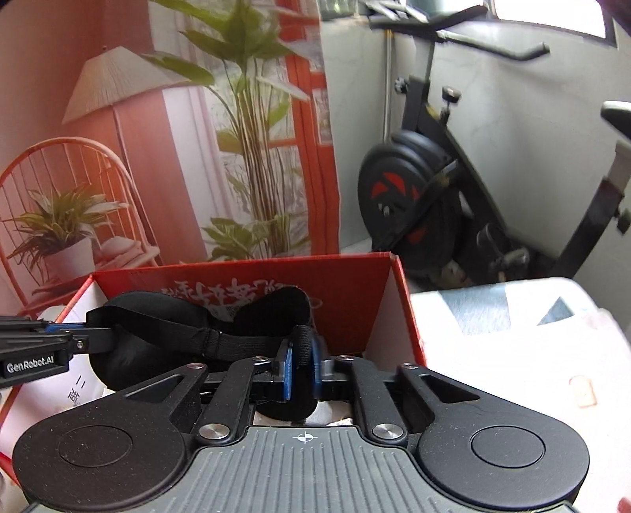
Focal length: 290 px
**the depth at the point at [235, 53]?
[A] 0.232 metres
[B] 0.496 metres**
[B] 0.496 metres

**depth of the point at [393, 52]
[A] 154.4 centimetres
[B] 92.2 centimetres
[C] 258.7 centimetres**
[B] 92.2 centimetres

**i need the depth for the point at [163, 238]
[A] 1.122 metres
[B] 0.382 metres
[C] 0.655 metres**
[C] 0.655 metres

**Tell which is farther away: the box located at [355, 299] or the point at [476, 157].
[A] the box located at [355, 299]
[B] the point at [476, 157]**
[B] the point at [476, 157]

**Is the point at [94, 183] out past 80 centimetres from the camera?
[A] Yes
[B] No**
[B] No

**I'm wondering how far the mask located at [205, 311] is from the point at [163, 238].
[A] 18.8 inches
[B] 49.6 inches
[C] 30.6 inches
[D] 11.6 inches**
[A] 18.8 inches

